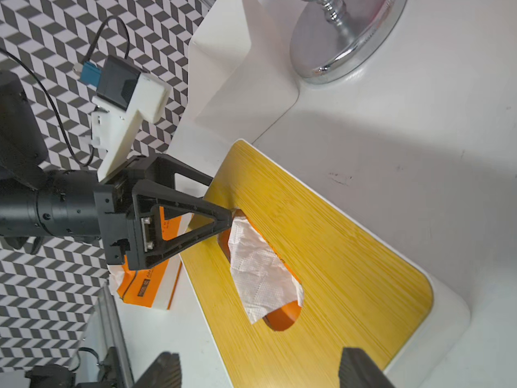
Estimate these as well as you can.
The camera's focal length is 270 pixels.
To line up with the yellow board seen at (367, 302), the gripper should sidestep right.
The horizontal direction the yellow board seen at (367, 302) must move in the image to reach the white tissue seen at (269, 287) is left.
